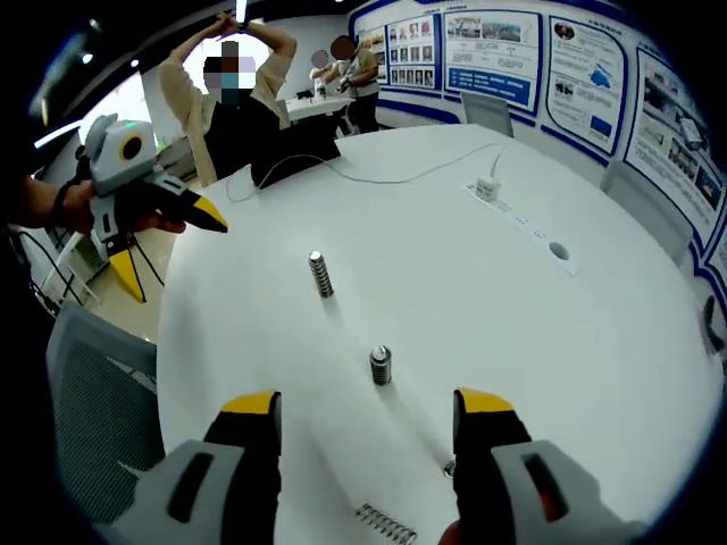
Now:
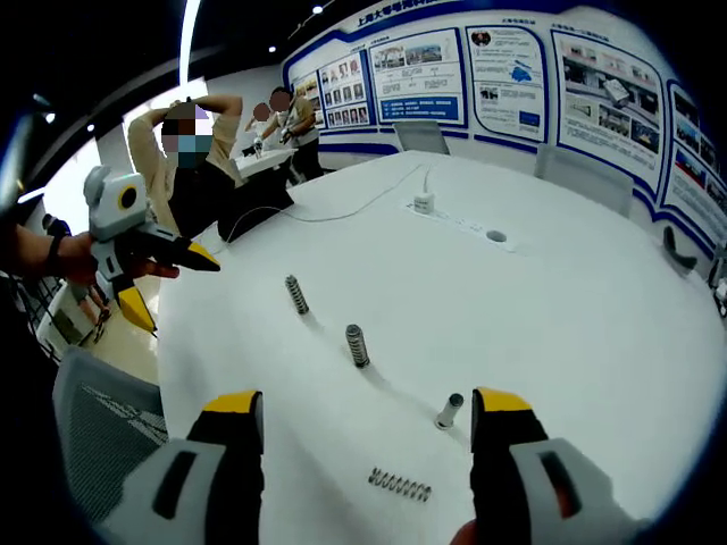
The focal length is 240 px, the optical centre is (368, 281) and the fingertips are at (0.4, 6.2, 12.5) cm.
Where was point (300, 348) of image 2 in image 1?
[314, 341]
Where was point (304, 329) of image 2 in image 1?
[325, 318]
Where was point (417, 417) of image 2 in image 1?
[423, 456]
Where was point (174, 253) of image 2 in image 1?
[180, 208]
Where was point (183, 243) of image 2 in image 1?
[189, 198]
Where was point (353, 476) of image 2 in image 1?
[345, 503]
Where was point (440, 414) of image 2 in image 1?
[451, 461]
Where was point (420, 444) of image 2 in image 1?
[418, 486]
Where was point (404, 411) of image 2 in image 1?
[414, 447]
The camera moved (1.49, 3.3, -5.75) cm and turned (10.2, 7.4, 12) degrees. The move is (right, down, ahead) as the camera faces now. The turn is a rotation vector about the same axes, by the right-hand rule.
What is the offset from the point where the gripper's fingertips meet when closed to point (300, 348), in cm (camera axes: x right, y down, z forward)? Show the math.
In image 1: (314, 341)
Lens distortion: small
Without the rotation = (314, 341) rotated by (-10.2, -7.4, -12) degrees = (296, 407)
Parallax in y = 407 - 348 = 59 px
Pixels from centre = 407 - 281 = 126 px
Depth = (focal length * move down - pixels from centre * move ahead) / parallax = (240 * 3.3 - 126 * (-5.75)) / 59 = (792 - (-724.5)) / 59 = 1516.5 / 59 = 25.7 cm
Right of the camera: about -7.7 cm
Down from the camera: about 7.6 cm
From the fingertips = (right, down, depth) - fingertips = (-7.7, 7.6, 25.7) - (0.4, 6.2, 12.5) = (-8.1, 1.4, 13.2) cm
Between the fingers? no
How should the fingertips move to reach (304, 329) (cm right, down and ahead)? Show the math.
In image 1: (325, 318)
Lens distortion: small
Without the rotation = (325, 318) rotated by (-10.2, -7.4, -12) degrees = (303, 378)
Parallax in y = 378 - 329 = 49 px
Pixels from centre = 378 - 281 = 97 px
Depth = (focal length * move down - pixels from centre * move ahead) / parallax = (240 * 3.3 - 97 * (-5.75)) / 49 = (792 - (-557.75)) / 49 = 1349.75 / 49 = 27.5 cm
Right of the camera: about -7.6 cm
Down from the camera: about 5.8 cm
From the fingertips = (right, down, depth) - fingertips = (-7.6, 5.8, 27.5) - (0.4, 6.2, 12.5) = (-8.0, -0.4, 15.0) cm
Between the fingers? no
